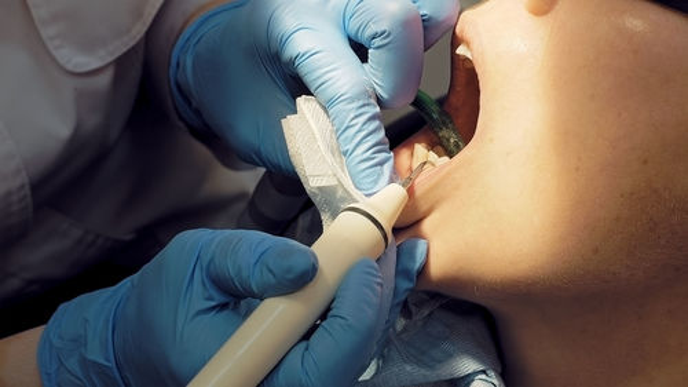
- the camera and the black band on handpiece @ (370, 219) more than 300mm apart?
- Yes
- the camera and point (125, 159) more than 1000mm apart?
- No
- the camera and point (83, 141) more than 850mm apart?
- No
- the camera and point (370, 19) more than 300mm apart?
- Yes
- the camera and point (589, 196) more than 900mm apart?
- No
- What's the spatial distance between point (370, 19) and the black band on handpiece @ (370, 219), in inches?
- 4.3in
